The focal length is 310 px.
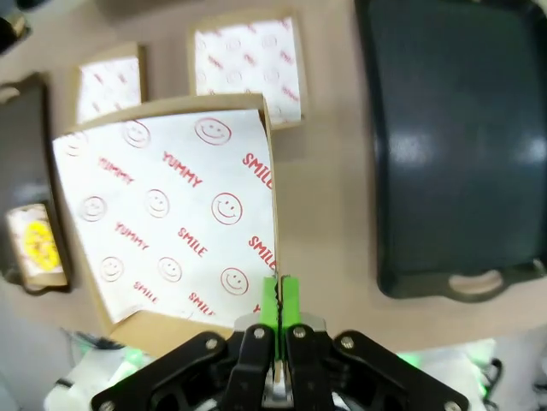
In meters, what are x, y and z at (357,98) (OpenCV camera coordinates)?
(0.096, -0.132, 0.334)

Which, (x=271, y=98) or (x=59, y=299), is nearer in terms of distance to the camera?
(x=271, y=98)

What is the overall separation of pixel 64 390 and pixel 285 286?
2.300ft

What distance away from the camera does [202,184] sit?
0.142 m

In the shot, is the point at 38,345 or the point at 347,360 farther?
the point at 38,345

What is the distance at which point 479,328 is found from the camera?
0.372 m

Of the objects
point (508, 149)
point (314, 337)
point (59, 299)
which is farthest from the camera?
point (59, 299)

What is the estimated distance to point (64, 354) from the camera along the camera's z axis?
1.627 meters

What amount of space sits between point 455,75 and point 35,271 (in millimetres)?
723

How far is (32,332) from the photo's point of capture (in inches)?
65.68

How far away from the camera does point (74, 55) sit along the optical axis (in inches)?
14.83

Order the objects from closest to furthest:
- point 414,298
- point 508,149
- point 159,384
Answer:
point 159,384 → point 508,149 → point 414,298

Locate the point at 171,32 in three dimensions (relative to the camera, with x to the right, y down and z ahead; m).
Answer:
(-0.136, -0.238, 0.348)

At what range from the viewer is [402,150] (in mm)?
332

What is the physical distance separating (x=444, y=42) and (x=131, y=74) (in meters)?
0.408

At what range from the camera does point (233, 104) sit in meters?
0.130

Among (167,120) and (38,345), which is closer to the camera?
(167,120)

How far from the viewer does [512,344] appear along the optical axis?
3.996 feet

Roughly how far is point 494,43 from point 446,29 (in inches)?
2.80

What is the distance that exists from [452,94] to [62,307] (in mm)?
734

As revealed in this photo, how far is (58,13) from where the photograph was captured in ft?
1.198

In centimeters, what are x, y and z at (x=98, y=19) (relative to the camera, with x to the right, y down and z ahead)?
(-27.1, -29.9, 35.8)

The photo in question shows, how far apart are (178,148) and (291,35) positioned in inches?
10.44
